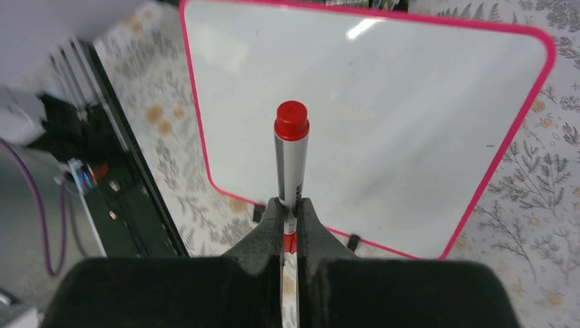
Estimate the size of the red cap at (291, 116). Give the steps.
Actual span ≈ 1.2 cm
Edges: (291, 100), (291, 141)
Span in the image = 141 - 100 = 41 px
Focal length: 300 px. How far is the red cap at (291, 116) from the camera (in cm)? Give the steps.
Depth = focal length × actual span / span in the image = 300 × 1.2 / 41 = 8.8 cm
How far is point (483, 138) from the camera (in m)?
0.265
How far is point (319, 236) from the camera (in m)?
0.094
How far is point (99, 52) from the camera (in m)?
0.647
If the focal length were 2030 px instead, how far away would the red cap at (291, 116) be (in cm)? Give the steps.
Depth = focal length × actual span / span in the image = 2030 × 1.2 / 41 = 59.4 cm
